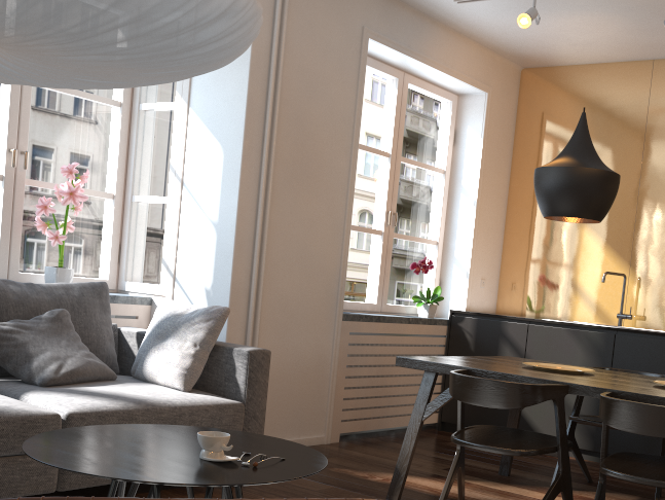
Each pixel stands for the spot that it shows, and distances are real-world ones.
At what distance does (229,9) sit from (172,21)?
0.47ft

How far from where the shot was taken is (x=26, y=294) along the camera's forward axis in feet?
14.3

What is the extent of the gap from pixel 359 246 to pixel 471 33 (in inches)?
1775

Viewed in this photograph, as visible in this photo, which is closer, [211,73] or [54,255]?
[211,73]

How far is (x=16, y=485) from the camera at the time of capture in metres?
3.34

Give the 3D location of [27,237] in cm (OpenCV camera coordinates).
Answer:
(-1662, -60, 5154)

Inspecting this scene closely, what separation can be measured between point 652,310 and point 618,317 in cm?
25

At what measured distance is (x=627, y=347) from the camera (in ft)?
18.5

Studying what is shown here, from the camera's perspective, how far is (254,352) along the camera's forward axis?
14.0 feet

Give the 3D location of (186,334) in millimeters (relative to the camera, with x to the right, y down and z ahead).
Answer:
(-684, 402, 4323)

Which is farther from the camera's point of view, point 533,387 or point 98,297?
point 98,297

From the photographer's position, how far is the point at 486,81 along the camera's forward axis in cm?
676

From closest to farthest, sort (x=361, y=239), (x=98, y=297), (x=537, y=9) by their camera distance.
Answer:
(x=98, y=297)
(x=537, y=9)
(x=361, y=239)

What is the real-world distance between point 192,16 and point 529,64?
5.33 meters

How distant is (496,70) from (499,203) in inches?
38.5

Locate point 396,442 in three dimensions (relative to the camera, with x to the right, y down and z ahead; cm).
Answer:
(41, 125, 581)

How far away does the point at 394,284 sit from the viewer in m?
52.5

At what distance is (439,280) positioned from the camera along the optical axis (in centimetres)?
686

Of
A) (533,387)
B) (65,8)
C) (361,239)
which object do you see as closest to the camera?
(65,8)

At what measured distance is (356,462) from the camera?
5.05 meters

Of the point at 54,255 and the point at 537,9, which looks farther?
the point at 54,255

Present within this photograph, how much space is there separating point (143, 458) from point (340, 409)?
3.27 meters

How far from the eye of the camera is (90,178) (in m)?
52.9
